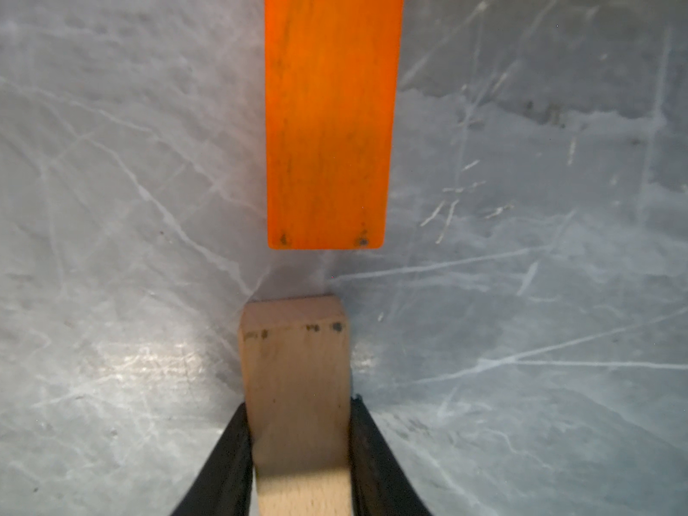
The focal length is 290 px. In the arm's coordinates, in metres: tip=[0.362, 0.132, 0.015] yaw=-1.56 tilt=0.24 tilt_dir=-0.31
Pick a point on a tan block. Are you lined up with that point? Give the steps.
Tan block: at (296, 357)
Where the gripper would land: (304, 417)
Gap right in the image ~ -0.004 m
Gap up in the image ~ 0.029 m
Image right, in the arm's axes = (cos(yaw), sin(yaw)) = (cos(-1.56), sin(-1.56)) = (0.011, -1.000)
Image up, in the arm's axes = (-sin(yaw), cos(yaw)) = (1.000, 0.011)
Move = gap right * image right + gap up * image up = -0.004 * (0.011, -1.000) + 0.029 * (1.000, 0.011) = (0.029, 0.004) m
Target = tip + move = (0.362, 0.132) + (0.029, 0.004) = (0.391, 0.136) m
Distance to move = sqrt(0.029**2 + 0.004**2) = 0.029 m
Lined up (within 0.02 m)? 0.029 >= 0.02, so no
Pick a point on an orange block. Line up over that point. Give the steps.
Orange block: at (329, 124)
Where the gripper would land: (304, 417)
Gap right in the image ~ 0.004 m
Gap up in the image ~ 0.082 m
Image right, in the arm's axes = (cos(yaw), sin(yaw)) = (cos(-1.56), sin(-1.56)) = (0.011, -1.000)
Image up, in the arm's axes = (-sin(yaw), cos(yaw)) = (1.000, 0.011)
Move = gap right * image right + gap up * image up = 0.004 * (0.011, -1.000) + 0.082 * (1.000, 0.011) = (0.082, -0.003) m
Target = tip + move = (0.362, 0.132) + (0.082, -0.003) = (0.444, 0.129) m
Distance to move = sqrt(0.082**2 + (-0.003)**2) = 0.082 m
Already lined up (within 0.02 m)? 0.082 >= 0.02, so no
